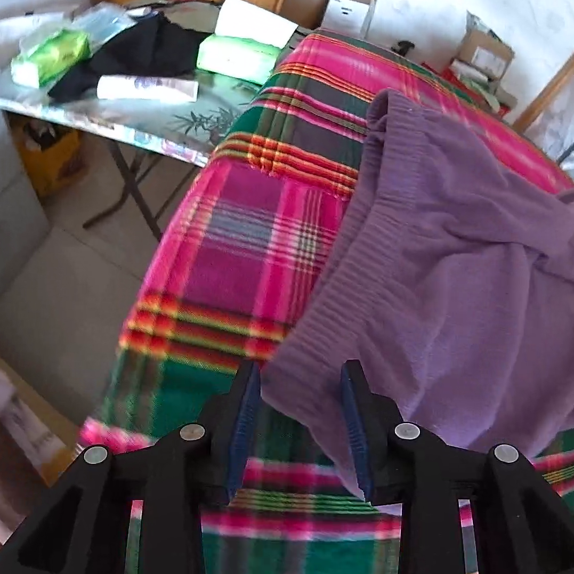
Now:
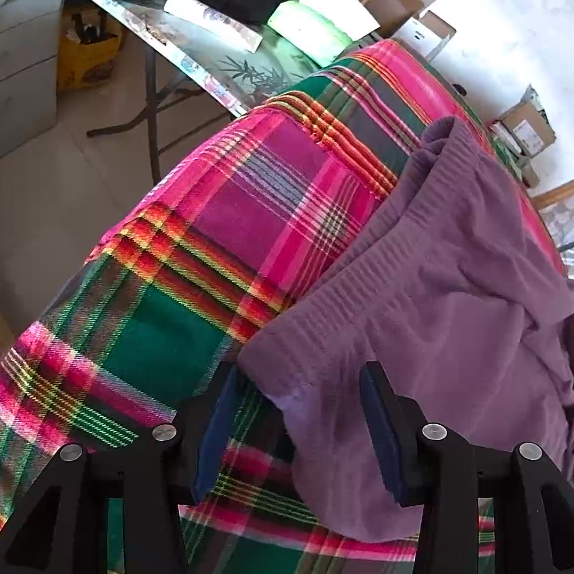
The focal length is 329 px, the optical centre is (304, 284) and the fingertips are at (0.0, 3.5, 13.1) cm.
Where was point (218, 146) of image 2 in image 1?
[182, 218]
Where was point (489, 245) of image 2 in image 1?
[466, 199]
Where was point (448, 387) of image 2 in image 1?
[466, 352]
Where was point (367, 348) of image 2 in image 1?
[371, 348]
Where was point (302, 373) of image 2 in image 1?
[313, 391]
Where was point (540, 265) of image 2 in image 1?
[528, 194]
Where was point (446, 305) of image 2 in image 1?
[440, 275]
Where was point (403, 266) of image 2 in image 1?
[385, 256]
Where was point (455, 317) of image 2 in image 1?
[453, 283]
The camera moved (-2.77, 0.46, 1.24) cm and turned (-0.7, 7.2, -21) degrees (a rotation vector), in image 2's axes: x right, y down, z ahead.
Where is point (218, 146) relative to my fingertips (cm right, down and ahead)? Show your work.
Match in image 1: (182, 218)
Lens distortion: significant, but it mostly cancels in the depth
Corrected for the turn = (182, 218) rotated by (0.7, -7.2, 21) degrees = (168, 161)
Parallax in x = 168 - 218 = -50 px
Pixels from centre = 168 - 304 = -136 px
Depth = (focal length × move right - pixels from centre × move ahead) / parallax = (329 × (-2.77) - (-136) × 1.24) / (-50) = (-911.33 - (-168.64)) / (-50) = -742.69 / (-50) = 14.9 cm
Right of the camera ≈ -4.2 cm
Down from the camera ≈ -6.8 cm
Offset = (right, down, depth) - fingertips = (-4.2, -6.8, 14.9) - (0.0, 3.5, 13.1) = (-4.2, -10.3, 1.8) cm
Is that point where the fingertips would close? no
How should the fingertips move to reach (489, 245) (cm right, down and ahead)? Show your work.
Match in image 1: (466, 199)
Lens distortion: too large to triangulate
Estimated depth ≈ 18.9 cm
Right of the camera ≈ 12.1 cm
Down from the camera ≈ -2.5 cm
Offset = (right, down, depth) - fingertips = (12.1, -2.5, 18.9) - (0.0, 3.5, 13.1) = (12.1, -6.0, 5.8) cm
Is that point where the fingertips would close? no
